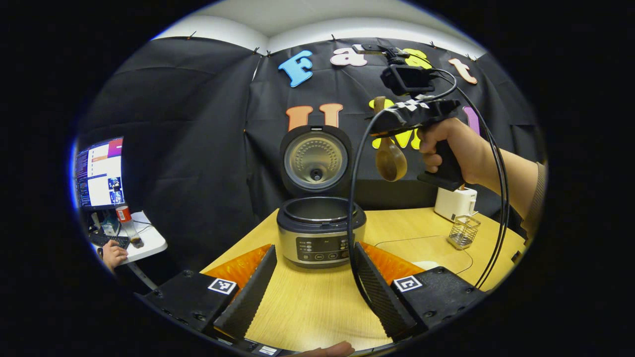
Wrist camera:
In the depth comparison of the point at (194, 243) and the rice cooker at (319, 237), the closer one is the rice cooker at (319, 237).
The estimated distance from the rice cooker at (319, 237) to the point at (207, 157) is 71.7 cm.
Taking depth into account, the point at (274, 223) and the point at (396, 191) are 58.1 cm apart.
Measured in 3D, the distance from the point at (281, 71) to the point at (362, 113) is 64.7 cm.
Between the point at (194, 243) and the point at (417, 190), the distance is 119.6 cm.
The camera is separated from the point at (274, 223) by 60.7 cm.
